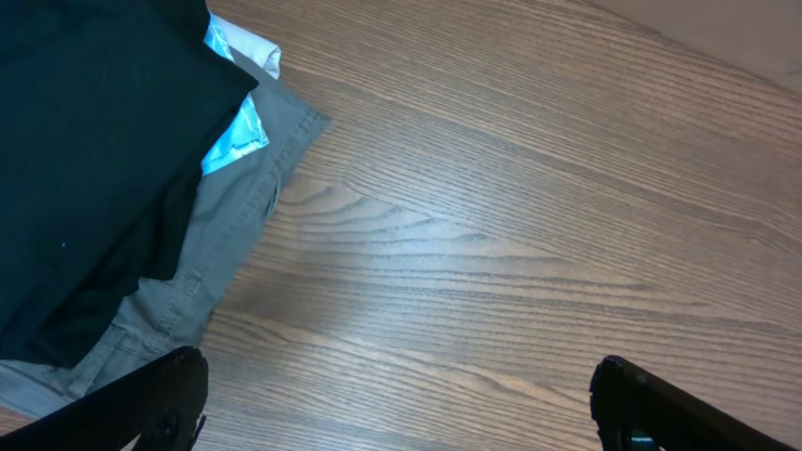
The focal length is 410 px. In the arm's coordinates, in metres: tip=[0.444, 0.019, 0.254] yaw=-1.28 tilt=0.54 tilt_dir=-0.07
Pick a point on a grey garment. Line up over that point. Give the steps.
Grey garment: at (159, 321)
Spot straight below the gripper: (337, 279)
Gap right in the picture ≈ -0.118 m
Gap up in the picture ≈ -0.022 m
Picture right, in the arm's axes = (cos(yaw), sin(yaw)) = (cos(-1.28), sin(-1.28)) = (0.287, -0.958)
Picture up, in the arm's axes = (-sin(yaw), cos(yaw)) = (0.958, 0.287)
Move = gap right * picture right + gap up * picture up = -0.118 * (0.287, -0.958) + (-0.022) * (0.958, 0.287) = (-0.055, 0.107) m
Target = tip + move = (0.444, 0.019) + (-0.055, 0.107) = (0.389, 0.126) m
Distance to move = sqrt((-0.055)^2 + 0.107^2) = 0.120 m
Lined up to begin with (within 0.02 m)? 0.120 >= 0.02, so no
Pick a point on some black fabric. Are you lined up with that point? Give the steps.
Black fabric: at (123, 94)
Spot straight below the gripper: (337, 279)
Gap right in the picture ≈ -0.120 m
Gap up in the picture ≈ 0.107 m
Picture right, in the arm's axes = (cos(yaw), sin(yaw)) = (cos(-1.28), sin(-1.28)) = (0.287, -0.958)
Picture up, in the arm's axes = (-sin(yaw), cos(yaw)) = (0.958, 0.287)
Move = gap right * picture right + gap up * picture up = -0.120 * (0.287, -0.958) + 0.107 * (0.958, 0.287) = (0.068, 0.146) m
Target = tip + move = (0.444, 0.019) + (0.068, 0.146) = (0.512, 0.165) m
Distance to move = sqrt(0.068^2 + 0.146^2) = 0.161 m
Lined up (within 0.02 m)? 0.161 >= 0.02, so no
